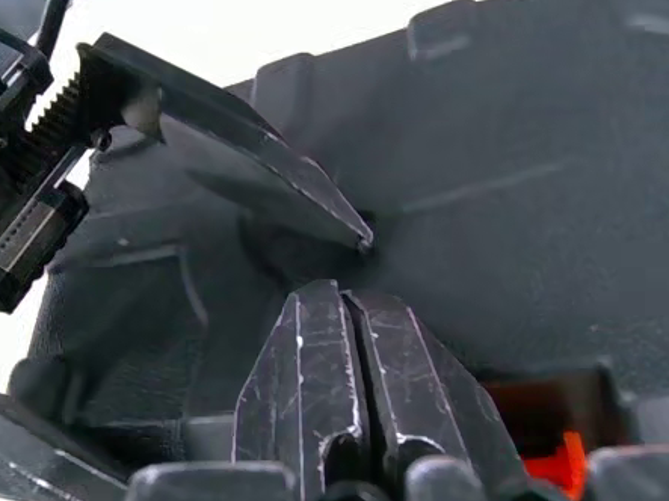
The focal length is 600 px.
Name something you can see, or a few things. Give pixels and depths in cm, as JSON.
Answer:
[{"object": "orange latch", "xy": [561, 467], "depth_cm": 9.5}]

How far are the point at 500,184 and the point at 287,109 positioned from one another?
0.226ft

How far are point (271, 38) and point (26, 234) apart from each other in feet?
0.803

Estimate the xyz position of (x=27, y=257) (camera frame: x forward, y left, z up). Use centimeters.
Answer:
(13.3, 7.0, -0.1)

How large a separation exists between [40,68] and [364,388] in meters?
0.100

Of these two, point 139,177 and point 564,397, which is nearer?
point 564,397

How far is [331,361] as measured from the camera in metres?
0.073

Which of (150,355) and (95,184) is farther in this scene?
(95,184)

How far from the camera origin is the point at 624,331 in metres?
0.099

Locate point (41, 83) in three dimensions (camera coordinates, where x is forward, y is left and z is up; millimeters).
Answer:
(126, 62, 36)

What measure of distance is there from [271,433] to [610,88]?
11.1 cm

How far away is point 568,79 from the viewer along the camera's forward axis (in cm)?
14.1

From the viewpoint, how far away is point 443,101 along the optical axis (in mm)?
150

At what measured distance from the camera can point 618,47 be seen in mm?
141

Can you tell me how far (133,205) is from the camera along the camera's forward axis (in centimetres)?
16.1

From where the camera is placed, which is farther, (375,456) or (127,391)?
(127,391)

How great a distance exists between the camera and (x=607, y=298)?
0.341 feet

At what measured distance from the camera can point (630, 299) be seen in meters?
0.103
